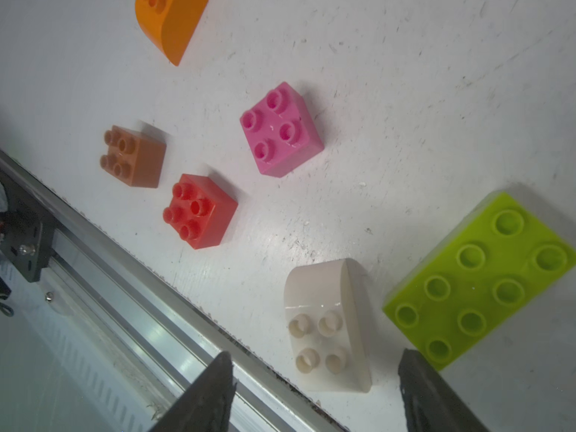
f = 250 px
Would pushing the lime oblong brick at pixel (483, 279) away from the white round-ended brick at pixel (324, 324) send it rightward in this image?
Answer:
yes
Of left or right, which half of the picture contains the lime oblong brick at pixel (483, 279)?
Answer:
right
